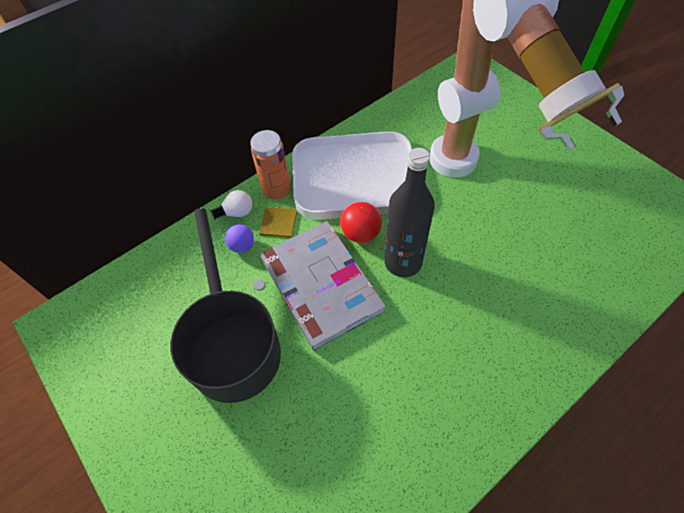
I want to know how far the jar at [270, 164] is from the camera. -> Approximately 95.8 centimeters
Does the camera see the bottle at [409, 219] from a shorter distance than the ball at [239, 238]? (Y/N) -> Y
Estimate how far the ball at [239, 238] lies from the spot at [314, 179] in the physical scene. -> Approximately 23.6 centimeters
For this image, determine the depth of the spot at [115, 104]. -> Approximately 109.0 centimeters
